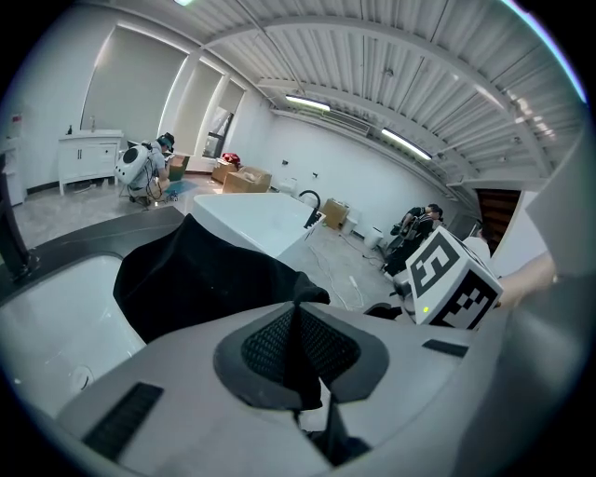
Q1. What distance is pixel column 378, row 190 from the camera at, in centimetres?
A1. 383.5 centimetres

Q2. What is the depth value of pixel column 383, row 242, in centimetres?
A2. 419.1 centimetres

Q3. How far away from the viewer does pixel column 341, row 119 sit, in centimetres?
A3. 295.3 centimetres

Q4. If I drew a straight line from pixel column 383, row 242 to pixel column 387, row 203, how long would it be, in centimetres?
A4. 127.6 centimetres

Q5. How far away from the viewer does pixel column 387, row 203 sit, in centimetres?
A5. 383.4 centimetres

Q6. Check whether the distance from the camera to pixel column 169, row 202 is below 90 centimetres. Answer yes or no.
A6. No

